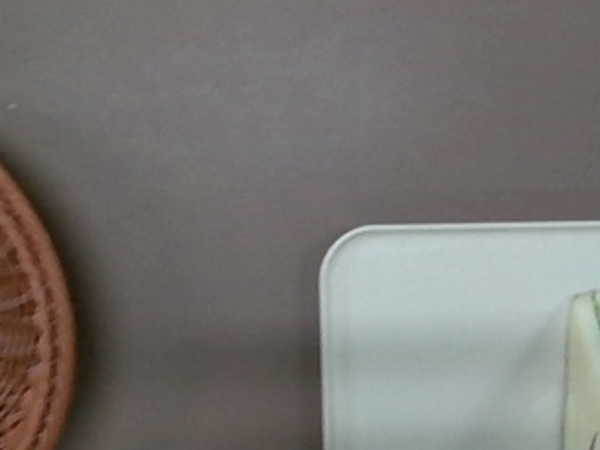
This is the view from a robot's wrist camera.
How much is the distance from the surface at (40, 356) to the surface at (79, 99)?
~16 cm

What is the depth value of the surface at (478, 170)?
~49 cm

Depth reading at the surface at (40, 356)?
~45 cm

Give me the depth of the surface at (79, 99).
~49 cm

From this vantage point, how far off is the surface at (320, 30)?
~49 cm

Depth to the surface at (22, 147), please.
~49 cm

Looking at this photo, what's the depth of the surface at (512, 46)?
~48 cm

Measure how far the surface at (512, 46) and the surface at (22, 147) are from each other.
~31 cm

